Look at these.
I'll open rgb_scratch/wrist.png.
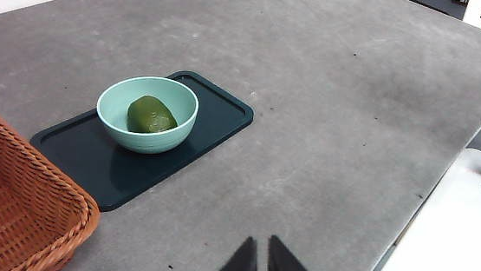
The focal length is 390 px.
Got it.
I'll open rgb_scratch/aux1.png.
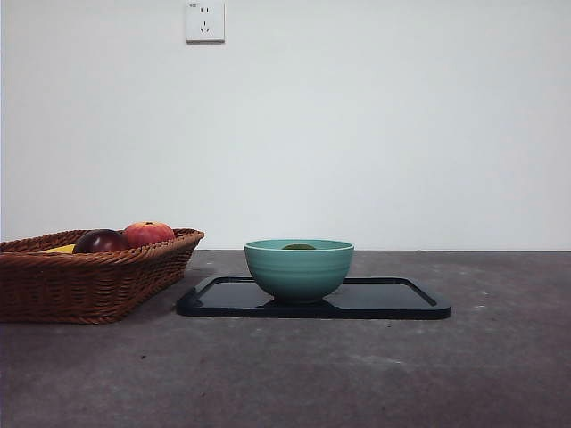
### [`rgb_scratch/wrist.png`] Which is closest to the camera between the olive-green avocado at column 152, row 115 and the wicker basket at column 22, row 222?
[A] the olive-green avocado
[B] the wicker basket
[B] the wicker basket

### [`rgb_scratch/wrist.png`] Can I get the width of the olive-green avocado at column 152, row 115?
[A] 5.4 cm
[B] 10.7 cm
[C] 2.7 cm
[A] 5.4 cm

